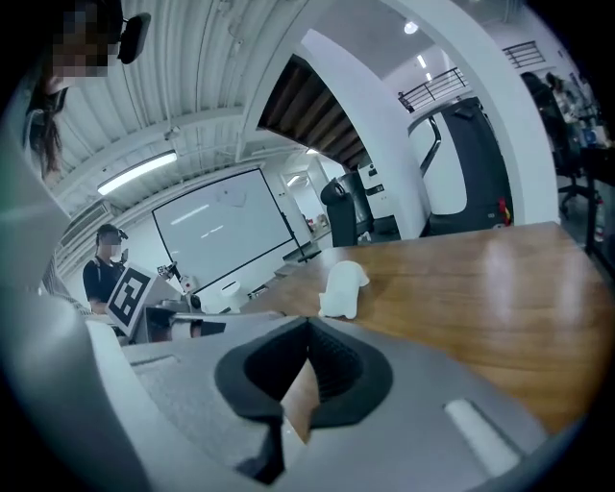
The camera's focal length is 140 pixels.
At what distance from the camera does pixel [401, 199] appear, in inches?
39.4
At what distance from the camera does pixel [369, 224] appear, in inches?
88.3
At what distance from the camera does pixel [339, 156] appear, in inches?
112.9
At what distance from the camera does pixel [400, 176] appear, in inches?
40.6
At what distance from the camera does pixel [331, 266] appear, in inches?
24.4
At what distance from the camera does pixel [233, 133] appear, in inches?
79.2
